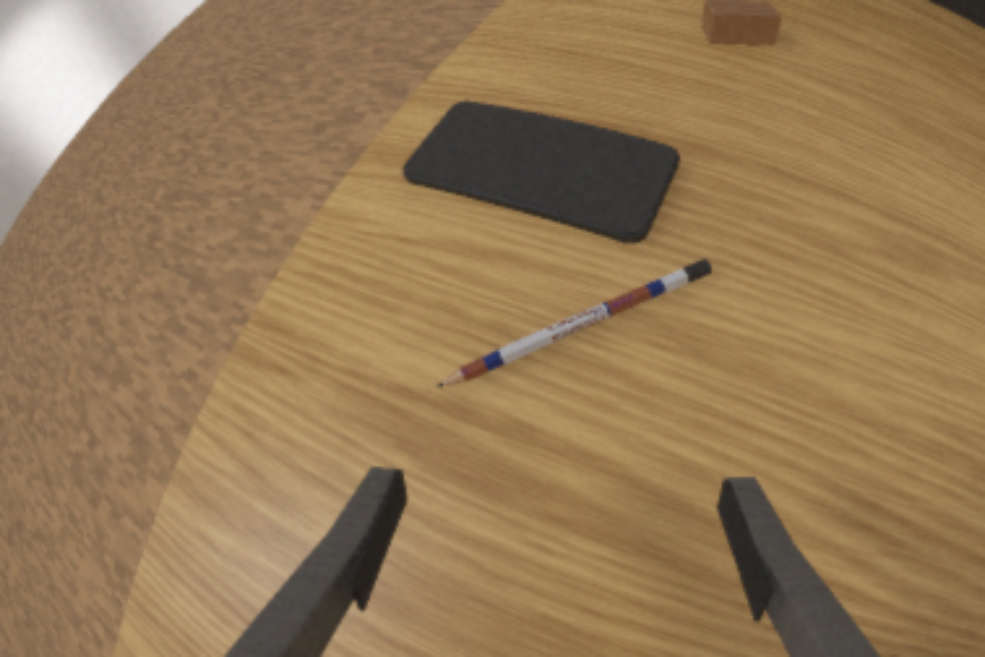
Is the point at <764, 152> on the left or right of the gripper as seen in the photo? Right
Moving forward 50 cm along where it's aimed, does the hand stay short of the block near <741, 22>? No
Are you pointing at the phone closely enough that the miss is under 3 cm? No
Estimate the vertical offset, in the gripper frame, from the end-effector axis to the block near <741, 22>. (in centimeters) 18.2 cm up
